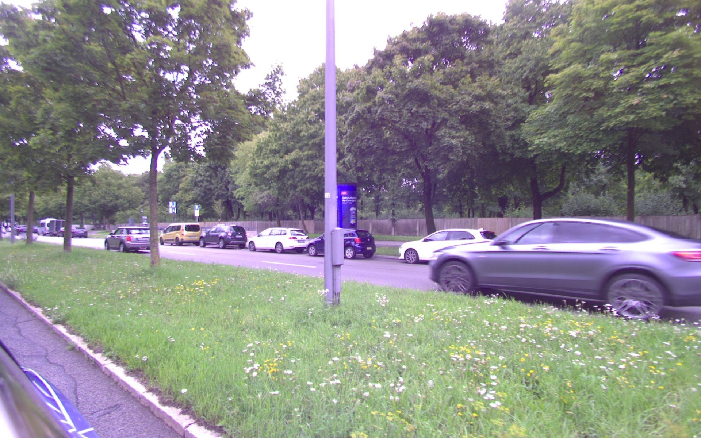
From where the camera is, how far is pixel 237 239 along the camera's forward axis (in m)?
25.1

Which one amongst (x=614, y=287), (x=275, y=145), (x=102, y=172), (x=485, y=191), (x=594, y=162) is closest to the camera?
(x=614, y=287)

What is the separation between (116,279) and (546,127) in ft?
49.1

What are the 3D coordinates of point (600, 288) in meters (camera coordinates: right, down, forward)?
(4.06, 1.09, 5.78)

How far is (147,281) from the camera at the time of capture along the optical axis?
7.88 m

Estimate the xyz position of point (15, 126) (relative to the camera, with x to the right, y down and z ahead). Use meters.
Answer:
(-10.91, -2.93, 12.06)

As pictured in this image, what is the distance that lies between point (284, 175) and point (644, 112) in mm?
22681

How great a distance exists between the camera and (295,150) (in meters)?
27.8

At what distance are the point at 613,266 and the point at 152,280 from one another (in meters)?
8.54

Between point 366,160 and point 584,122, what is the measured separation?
8.32 metres

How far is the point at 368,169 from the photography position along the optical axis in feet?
61.4

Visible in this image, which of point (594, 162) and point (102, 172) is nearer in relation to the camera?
point (594, 162)

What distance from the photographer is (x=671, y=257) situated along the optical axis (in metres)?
5.23

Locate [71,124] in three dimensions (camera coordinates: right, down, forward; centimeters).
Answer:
(-635, -210, 845)

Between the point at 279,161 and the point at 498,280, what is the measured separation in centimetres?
2097

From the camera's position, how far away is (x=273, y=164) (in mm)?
27091

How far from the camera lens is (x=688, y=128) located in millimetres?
15197

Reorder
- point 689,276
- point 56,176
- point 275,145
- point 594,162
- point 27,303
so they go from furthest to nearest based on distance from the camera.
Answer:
point 275,145 → point 594,162 → point 56,176 → point 27,303 → point 689,276

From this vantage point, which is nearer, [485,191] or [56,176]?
[56,176]

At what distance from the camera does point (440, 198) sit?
41.0 meters

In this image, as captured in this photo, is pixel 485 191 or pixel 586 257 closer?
pixel 586 257

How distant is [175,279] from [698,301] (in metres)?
9.05

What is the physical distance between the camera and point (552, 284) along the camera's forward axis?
20.2 ft
